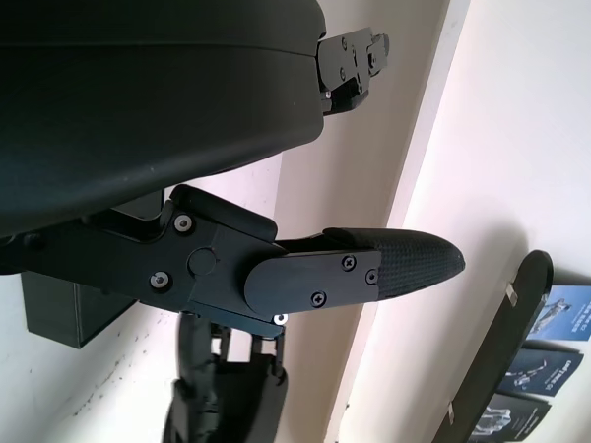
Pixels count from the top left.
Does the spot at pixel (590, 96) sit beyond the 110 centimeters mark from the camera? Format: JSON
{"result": false}

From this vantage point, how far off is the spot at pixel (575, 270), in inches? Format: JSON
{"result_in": 23.1}

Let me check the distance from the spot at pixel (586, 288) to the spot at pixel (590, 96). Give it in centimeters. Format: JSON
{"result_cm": 26.5}

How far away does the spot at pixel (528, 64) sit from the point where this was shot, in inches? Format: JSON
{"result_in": 19.7}

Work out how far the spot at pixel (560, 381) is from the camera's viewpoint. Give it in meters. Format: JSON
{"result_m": 0.623}

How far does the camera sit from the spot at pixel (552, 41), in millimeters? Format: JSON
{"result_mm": 487}

